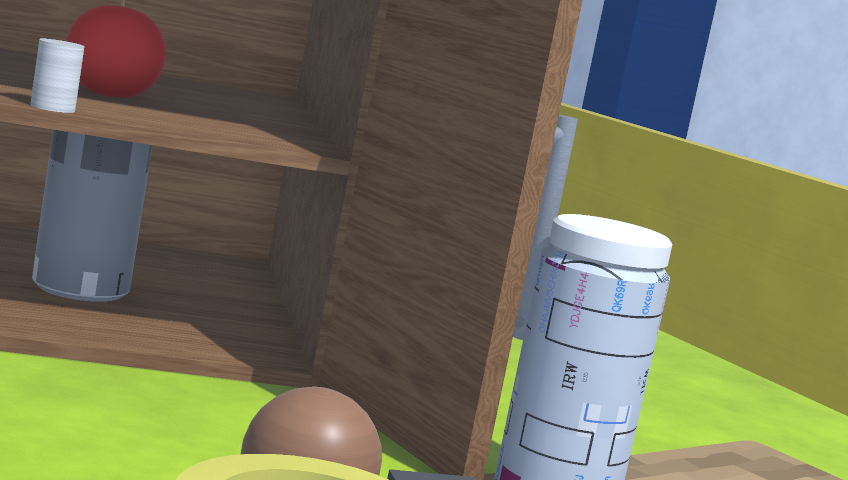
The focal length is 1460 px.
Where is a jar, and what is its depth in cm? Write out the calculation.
Location: (585, 351)
Edges: (522, 343), (649, 369)
Apparent size = sqrt((649 - 522)**2 + (369 - 343)**2) = 130 px
Real size ~ 6.7 cm
Distance from the camera = focal length * real size / apparent size = 1460 * 6.7 / 130 = 75.2 cm
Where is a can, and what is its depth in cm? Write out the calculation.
Location: (90, 216)
Edges: (41, 210), (139, 226)
Apparent size = sqrt((139 - 41)**2 + (226 - 210)**2) = 99 px
Real size ~ 6.5 cm
Distance from the camera = focal length * real size / apparent size = 1460 * 6.5 / 99 = 95.9 cm
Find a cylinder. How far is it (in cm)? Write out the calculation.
Location: (57, 75)
Edges: (52, 110), (62, 41)
Apparent size = sqrt((62 - 52)**2 + (110 - 41)**2) = 70 px
Real size ~ 4.0 cm
Distance from the camera = focal length * real size / apparent size = 1460 * 4.0 / 70 = 83.4 cm
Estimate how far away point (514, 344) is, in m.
1.12
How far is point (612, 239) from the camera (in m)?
0.74
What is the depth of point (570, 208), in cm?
144.0
